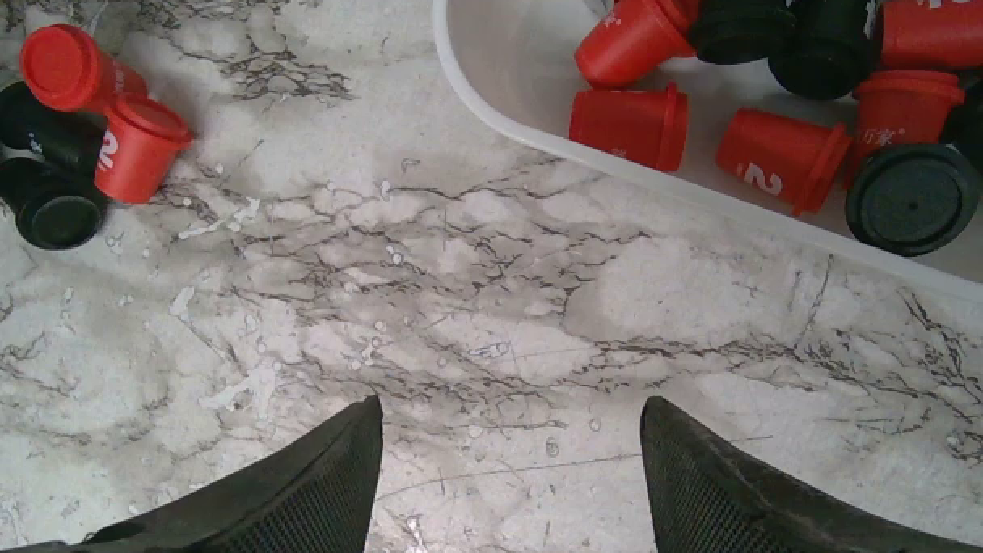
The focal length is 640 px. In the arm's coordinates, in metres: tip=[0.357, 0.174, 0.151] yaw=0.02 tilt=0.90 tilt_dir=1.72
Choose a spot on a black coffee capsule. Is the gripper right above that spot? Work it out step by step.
Black coffee capsule: pixel (59, 209)
Spot straight below the gripper: (561, 384)
Gap right in the picture ≈ -0.232 m
Gap up in the picture ≈ 0.083 m
Picture right, in the arm's axes = (cos(yaw), sin(yaw)) = (cos(0.02), sin(0.02)) = (1.000, 0.020)
Picture up, in the arm's axes = (-sin(yaw), cos(yaw)) = (-0.020, 1.000)
Move = gap right × picture right + gap up × picture up = -0.232 × (1.000, 0.020) + 0.083 × (-0.020, 1.000) = (-0.234, 0.078) m
Target = tip + move = (0.357, 0.174) + (-0.234, 0.078) = (0.123, 0.252) m
Length of the move = √((-0.234)² + 0.078²) = 0.247 m
Lined up (within 0.02 m)? 0.247 ≥ 0.02, so no
